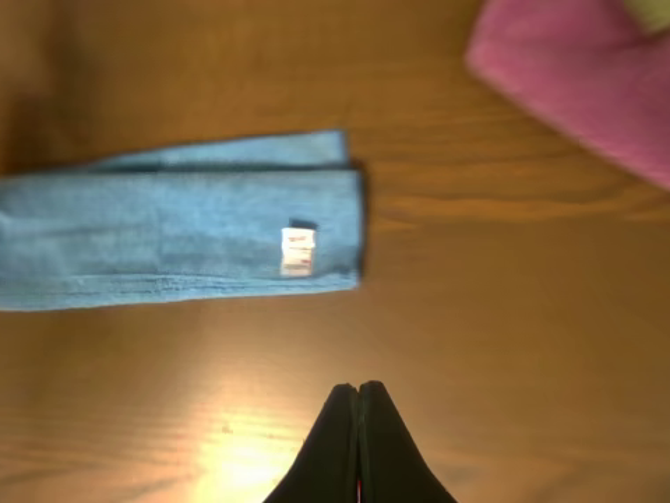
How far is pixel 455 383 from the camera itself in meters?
0.330

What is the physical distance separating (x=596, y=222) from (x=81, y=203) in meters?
0.381

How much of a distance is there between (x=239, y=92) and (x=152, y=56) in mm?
78

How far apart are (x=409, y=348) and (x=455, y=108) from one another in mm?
182

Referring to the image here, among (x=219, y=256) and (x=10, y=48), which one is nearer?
(x=219, y=256)

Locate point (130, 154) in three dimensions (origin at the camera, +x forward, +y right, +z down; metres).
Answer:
(0.363, -0.162, -0.077)

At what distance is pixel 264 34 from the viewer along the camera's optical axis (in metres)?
0.354

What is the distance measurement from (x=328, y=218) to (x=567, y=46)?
0.681 ft

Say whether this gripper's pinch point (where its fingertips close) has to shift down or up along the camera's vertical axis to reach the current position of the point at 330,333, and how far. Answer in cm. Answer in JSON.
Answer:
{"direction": "down", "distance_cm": 2.7}

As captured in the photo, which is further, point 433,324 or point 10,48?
point 10,48

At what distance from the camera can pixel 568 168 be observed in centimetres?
32.3

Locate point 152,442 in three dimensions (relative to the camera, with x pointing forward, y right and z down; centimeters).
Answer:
(35.9, -14.2, 14.9)

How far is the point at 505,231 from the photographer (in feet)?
1.075

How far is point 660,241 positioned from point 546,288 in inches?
3.45

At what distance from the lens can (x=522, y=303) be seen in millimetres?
325

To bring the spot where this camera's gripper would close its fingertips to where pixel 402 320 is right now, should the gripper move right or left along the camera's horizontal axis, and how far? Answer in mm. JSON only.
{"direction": "right", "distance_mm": 47}

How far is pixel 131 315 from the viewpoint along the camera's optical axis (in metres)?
0.363

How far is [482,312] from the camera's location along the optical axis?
32.9 cm

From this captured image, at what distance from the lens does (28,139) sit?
377mm

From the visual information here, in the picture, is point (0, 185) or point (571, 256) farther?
point (0, 185)

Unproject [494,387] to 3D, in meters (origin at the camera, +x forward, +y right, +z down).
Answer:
(0.327, 0.117, 0.100)

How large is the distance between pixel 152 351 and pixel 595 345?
0.333 m

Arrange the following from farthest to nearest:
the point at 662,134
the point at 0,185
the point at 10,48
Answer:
the point at 10,48 > the point at 0,185 > the point at 662,134

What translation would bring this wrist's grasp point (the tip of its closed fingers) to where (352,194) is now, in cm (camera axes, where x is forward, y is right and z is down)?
(22.6, 0.9, -7.4)

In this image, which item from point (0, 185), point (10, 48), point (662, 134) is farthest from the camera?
point (10, 48)

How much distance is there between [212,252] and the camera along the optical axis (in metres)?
0.339

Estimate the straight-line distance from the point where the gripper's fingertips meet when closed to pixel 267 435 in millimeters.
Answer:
279
